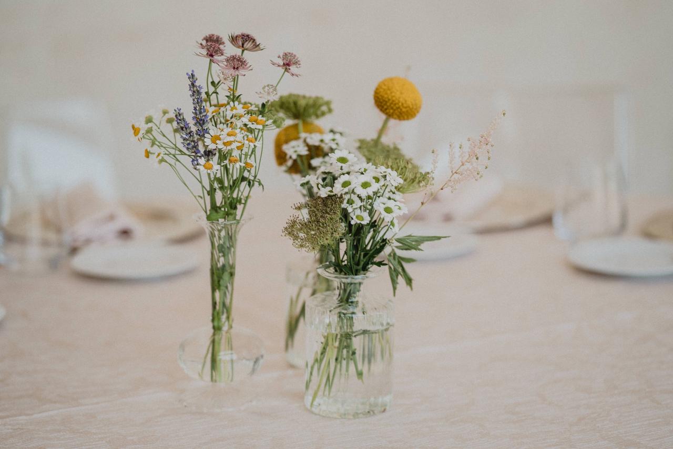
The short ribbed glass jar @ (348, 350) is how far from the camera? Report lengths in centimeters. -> 89 cm.
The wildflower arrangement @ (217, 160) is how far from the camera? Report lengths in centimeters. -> 86 cm.
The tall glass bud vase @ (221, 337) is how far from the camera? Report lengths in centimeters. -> 92 cm.
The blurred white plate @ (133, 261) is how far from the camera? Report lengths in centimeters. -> 129 cm.
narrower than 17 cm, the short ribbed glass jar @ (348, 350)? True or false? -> True.
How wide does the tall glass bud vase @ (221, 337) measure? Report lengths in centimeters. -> 6 cm.
